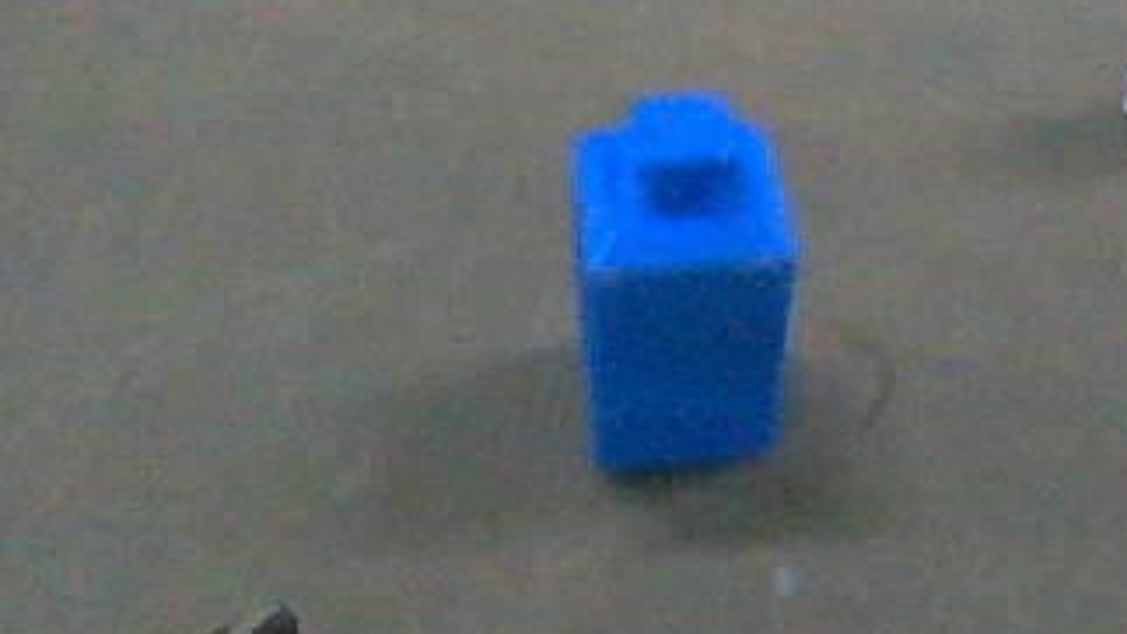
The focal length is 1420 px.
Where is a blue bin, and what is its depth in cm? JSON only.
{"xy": [684, 239], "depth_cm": 30.7}
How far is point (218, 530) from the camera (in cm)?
33.4
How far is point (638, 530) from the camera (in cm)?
34.2
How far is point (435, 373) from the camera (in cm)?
37.2
